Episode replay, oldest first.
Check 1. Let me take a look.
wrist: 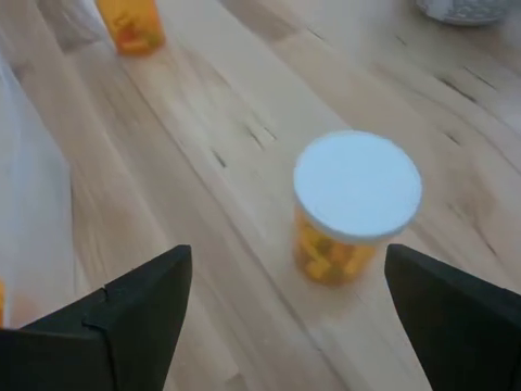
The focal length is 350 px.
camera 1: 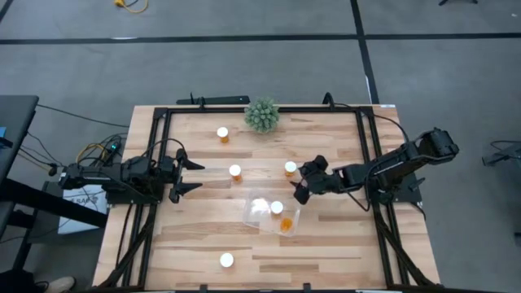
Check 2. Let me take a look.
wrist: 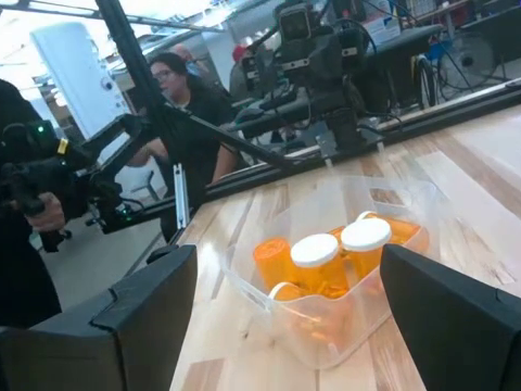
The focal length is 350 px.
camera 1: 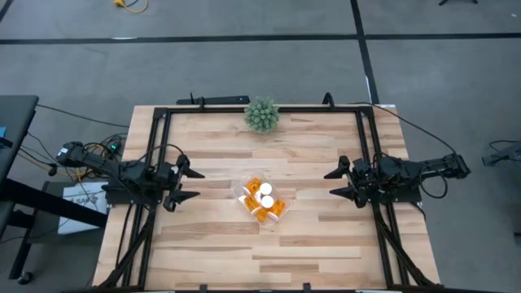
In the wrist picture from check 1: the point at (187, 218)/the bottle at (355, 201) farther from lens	the point at (187, 218)
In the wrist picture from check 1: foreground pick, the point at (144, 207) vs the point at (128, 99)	the point at (144, 207)
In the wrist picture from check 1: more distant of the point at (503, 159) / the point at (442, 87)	the point at (442, 87)
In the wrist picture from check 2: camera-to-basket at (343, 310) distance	0.28 metres
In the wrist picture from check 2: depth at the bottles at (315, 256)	0.31 metres
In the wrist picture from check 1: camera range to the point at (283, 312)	0.17 metres
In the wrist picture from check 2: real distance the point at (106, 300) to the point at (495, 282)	0.34 metres
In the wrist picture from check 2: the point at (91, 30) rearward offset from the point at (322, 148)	2.98 metres
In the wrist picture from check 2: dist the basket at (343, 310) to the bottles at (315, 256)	0.05 metres
